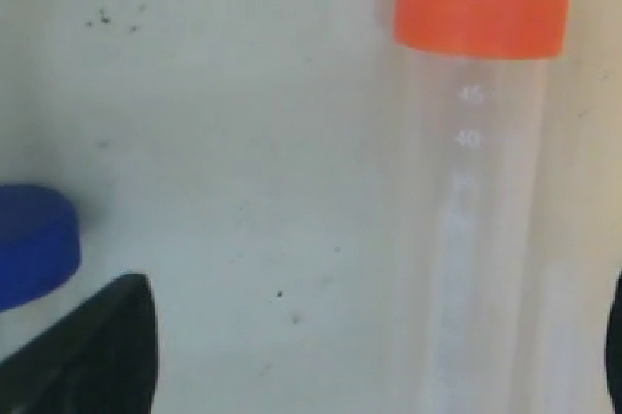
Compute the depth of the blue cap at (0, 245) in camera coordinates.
Roughly 0.135 m from the viewpoint.
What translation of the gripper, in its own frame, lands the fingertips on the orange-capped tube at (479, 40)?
Measured from the fingertips in the gripper frame, the orange-capped tube at (479, 40) lies 0.020 m right, 0.038 m up and 0.043 m forward.
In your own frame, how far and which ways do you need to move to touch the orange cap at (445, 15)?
It needs 0.013 m right, 0.043 m up and 0.043 m forward.
